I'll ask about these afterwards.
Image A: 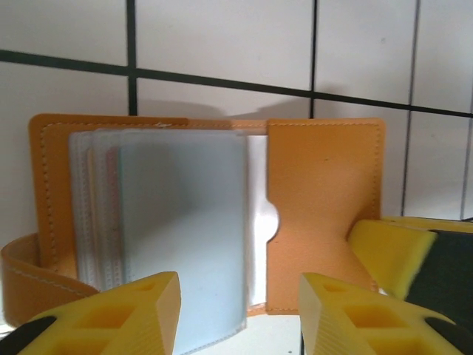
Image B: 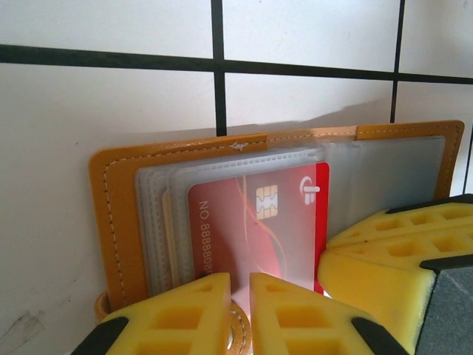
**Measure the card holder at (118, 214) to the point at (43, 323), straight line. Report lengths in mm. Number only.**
36

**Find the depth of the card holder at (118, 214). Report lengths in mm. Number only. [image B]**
80

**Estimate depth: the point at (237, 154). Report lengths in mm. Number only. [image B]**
96

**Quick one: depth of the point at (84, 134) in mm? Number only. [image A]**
104

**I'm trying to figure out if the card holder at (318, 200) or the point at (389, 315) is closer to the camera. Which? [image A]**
point at (389, 315)

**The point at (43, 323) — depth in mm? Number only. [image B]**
80

